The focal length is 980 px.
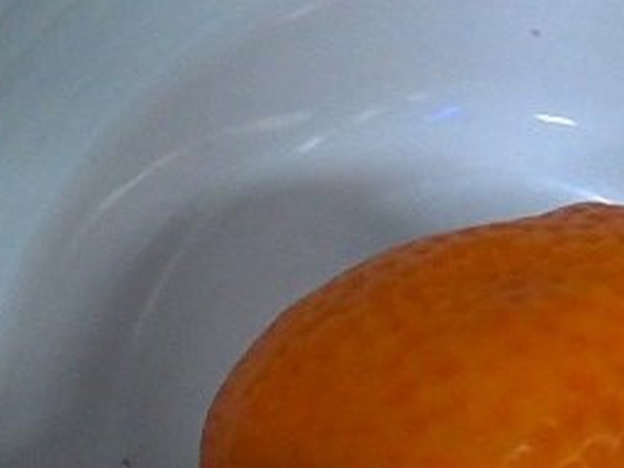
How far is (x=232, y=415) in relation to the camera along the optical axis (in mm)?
90

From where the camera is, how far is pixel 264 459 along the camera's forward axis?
82 millimetres

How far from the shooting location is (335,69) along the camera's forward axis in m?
0.14

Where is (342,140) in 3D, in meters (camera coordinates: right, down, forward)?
(0.005, -0.014, 0.147)

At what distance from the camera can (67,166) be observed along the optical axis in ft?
0.41

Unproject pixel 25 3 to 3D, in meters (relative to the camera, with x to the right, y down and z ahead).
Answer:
(-0.033, -0.027, 0.124)

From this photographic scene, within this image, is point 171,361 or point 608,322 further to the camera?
point 171,361

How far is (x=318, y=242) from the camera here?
0.15 metres

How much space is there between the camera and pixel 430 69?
147 millimetres

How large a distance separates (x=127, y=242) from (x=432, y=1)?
5.4 centimetres

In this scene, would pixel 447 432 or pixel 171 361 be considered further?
pixel 171 361

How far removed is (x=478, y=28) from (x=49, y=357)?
0.07 m

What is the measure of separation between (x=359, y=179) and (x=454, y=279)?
0.07m

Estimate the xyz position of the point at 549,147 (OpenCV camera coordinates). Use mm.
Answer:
(38, -14, 154)

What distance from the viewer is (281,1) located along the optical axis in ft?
0.45

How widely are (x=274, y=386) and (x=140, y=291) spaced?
5.3cm

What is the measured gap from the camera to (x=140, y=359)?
135 mm

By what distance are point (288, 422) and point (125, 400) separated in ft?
0.18

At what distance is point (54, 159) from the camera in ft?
0.41

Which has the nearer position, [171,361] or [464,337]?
[464,337]
